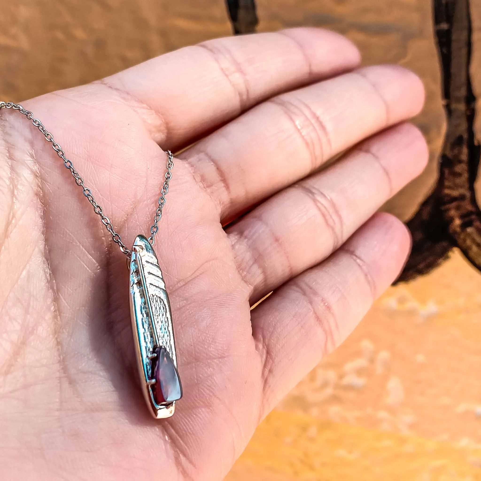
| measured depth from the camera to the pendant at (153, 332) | 6.6 inches |
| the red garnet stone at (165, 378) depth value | 6.3 inches |
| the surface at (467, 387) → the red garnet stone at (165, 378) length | 4.8 inches |
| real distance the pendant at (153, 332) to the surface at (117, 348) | 0.5 inches |
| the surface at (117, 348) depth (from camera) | 6.8 inches |
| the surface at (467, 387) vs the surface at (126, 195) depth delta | 1.8 inches |
